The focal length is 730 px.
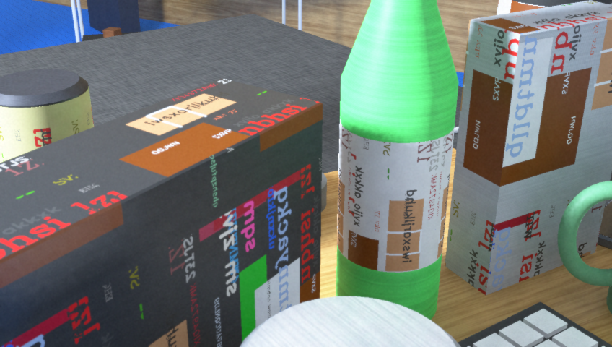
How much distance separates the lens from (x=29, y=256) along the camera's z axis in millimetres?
206

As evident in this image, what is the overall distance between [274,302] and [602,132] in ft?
0.777

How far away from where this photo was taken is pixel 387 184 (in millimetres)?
367

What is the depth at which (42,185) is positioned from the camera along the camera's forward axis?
240 mm

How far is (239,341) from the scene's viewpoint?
12.07 inches

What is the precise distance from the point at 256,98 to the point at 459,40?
2.592m

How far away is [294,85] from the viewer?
0.796 m

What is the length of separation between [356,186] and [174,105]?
0.112 m

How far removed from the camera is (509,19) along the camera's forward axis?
0.395 m

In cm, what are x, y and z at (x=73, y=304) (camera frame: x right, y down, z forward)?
(-7.2, 4.0, 22.4)

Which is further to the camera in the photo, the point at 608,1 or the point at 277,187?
the point at 608,1

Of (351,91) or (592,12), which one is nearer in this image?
(351,91)

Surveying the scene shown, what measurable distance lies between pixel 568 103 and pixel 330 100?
0.368 m

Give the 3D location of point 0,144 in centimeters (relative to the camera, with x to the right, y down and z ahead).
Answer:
(-15.9, -1.5, 37.6)

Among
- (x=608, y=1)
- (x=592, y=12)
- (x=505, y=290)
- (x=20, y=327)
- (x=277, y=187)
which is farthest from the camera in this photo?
(x=608, y=1)

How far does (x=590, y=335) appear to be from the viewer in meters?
0.381

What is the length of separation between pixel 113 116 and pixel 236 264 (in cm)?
46.0

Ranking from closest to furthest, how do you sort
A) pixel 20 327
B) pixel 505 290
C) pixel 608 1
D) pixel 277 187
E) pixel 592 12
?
1. pixel 20 327
2. pixel 277 187
3. pixel 592 12
4. pixel 505 290
5. pixel 608 1

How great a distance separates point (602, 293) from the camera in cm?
44.0

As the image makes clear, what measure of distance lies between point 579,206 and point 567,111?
56 mm

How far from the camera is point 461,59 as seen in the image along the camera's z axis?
2814mm

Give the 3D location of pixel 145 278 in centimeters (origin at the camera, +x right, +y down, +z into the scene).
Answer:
(-5.5, 3.6, 24.8)
